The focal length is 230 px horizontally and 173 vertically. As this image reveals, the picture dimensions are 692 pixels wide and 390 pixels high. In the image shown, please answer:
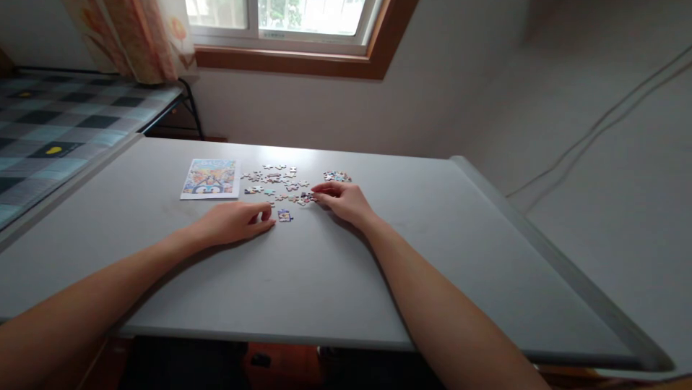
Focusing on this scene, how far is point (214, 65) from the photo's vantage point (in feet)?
3.007

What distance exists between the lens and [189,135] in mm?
1102

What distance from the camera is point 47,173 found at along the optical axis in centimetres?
39.4

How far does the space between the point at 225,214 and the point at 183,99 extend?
1095 millimetres

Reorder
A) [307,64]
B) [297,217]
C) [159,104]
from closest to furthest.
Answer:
[297,217], [159,104], [307,64]

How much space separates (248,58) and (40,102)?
87.2cm

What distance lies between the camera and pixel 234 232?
29.5cm

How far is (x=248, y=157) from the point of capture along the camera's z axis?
1.580ft

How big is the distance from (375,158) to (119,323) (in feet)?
1.902

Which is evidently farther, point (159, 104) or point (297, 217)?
point (159, 104)

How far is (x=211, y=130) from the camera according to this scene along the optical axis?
3.954ft

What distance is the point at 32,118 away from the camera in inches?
20.68

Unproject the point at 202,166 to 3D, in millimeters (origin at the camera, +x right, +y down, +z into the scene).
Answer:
(-301, -79, 424)

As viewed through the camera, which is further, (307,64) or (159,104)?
(307,64)

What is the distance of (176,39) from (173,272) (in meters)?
1.241

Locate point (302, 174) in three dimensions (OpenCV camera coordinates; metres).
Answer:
(-0.092, -0.058, 0.480)

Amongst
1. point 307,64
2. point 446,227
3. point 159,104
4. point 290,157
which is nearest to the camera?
point 446,227

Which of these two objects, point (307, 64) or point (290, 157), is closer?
point (290, 157)

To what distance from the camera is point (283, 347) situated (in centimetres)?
73.3

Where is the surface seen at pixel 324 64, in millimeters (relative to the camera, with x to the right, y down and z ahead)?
(-100, -800, 1039)

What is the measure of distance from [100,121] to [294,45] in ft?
3.042

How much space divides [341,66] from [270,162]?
2.996ft

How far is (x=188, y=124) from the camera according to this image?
104.2cm
